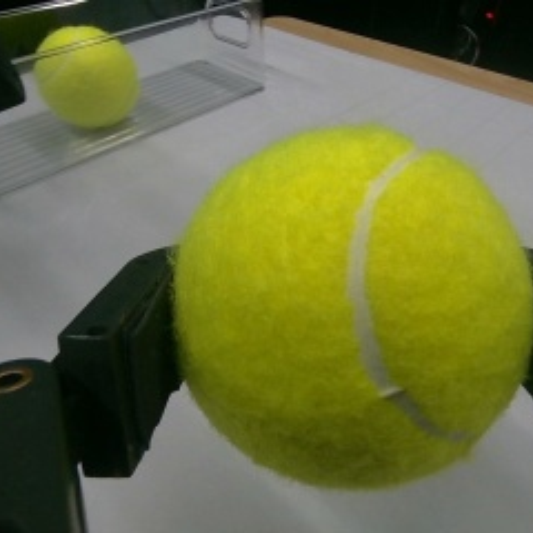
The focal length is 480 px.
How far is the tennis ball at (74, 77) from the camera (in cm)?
28.8
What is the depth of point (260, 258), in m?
0.07
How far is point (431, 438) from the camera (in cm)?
7.1
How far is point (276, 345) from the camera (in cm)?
6.8
